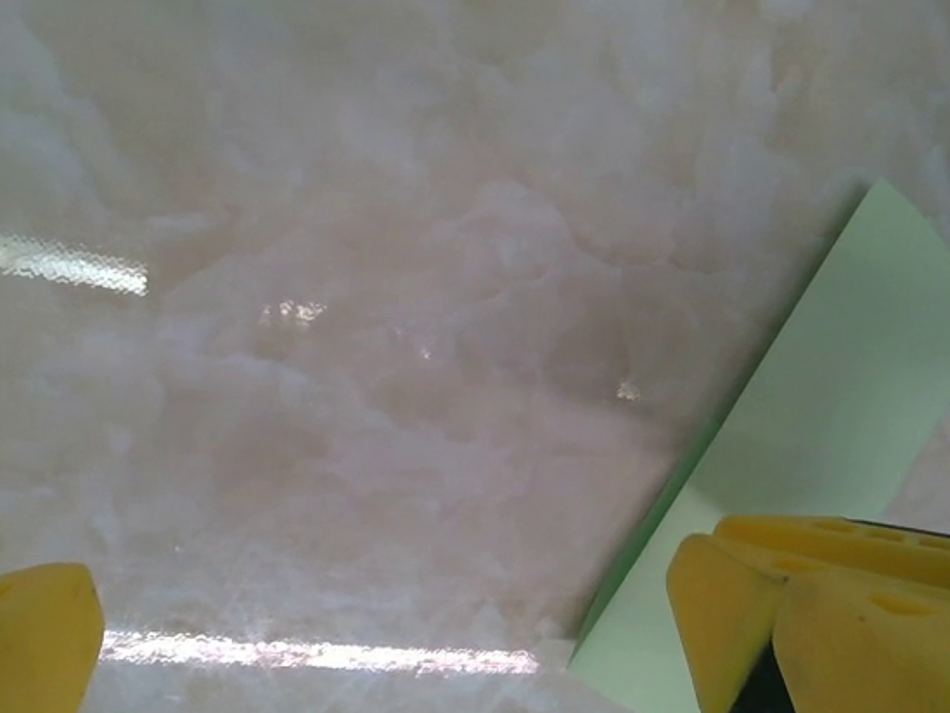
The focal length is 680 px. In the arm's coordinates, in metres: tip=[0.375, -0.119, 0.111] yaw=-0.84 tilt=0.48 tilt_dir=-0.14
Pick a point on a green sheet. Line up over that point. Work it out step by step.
Green sheet: pixel (831, 421)
Where the gripper would land: (305, 431)
Error right in the picture ≈ 0.186 m
Error up in the picture ≈ -0.012 m
Picture right, in the arm's axes = (cos(yaw), sin(yaw)) = (cos(-0.84), sin(-0.84)) = (0.667, -0.745)
Picture up, in the arm's axes = (-sin(yaw), cos(yaw)) = (0.745, 0.667)
Move = error right × picture right + error up × picture up = 0.186 × (0.667, -0.745) + (-0.012) × (0.745, 0.667) = (0.115, -0.147) m
Goal = tip + move = (0.375, -0.119) + (0.115, -0.147) = (0.490, -0.266) m
Distance to move = √(0.115² + (-0.147)²) = 0.187 m
Lined up before the move (within 0.02 m)? 0.187 ≥ 0.02, so no
